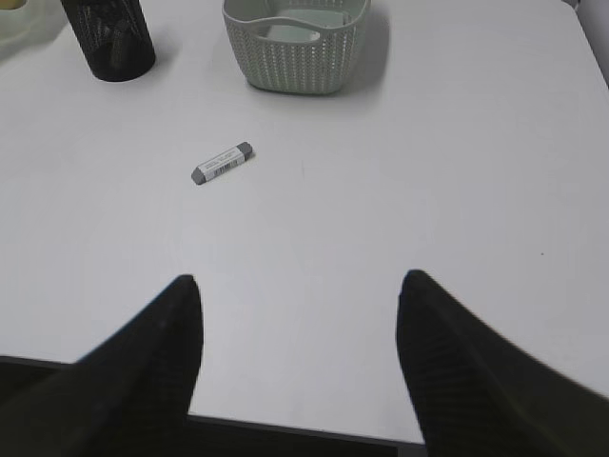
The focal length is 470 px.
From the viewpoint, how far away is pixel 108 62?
1.731ft

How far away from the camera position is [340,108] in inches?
19.86

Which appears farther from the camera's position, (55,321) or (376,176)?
(376,176)

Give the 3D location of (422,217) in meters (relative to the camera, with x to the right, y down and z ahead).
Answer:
(0.101, 0.006, 0.410)

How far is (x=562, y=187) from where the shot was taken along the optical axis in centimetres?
42.8

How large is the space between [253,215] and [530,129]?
0.293 metres

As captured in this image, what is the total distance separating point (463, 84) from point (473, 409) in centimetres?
50.2

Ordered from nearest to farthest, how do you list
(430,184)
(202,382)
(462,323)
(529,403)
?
(529,403)
(462,323)
(202,382)
(430,184)

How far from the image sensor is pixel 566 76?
525mm

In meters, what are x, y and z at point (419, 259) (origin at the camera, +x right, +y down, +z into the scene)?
(0.093, 0.040, 0.384)

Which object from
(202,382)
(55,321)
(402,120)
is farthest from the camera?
(402,120)

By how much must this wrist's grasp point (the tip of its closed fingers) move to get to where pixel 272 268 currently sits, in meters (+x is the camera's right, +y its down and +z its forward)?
(-0.027, 0.021, 0.261)

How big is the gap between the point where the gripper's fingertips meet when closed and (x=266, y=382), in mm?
227

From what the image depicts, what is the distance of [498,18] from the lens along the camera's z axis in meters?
0.600

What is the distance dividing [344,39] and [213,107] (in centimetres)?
15.8

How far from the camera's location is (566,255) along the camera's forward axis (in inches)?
15.10

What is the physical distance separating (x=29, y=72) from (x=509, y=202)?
0.549 m

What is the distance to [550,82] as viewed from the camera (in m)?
0.520

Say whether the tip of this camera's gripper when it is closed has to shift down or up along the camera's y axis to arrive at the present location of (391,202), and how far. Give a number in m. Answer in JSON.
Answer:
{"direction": "up", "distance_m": 0.033}

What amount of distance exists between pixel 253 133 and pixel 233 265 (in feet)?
0.523

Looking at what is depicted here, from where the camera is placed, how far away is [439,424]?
9.3 cm

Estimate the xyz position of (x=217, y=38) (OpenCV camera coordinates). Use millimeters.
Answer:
(-113, -218, 594)

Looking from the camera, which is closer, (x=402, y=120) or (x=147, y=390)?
(x=147, y=390)

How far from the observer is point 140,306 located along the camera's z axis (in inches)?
14.34

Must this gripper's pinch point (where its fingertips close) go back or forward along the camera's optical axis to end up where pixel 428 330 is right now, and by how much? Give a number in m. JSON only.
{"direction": "back", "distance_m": 0.024}

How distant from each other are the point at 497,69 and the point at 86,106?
0.462 meters

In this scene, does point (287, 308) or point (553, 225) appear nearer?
point (287, 308)
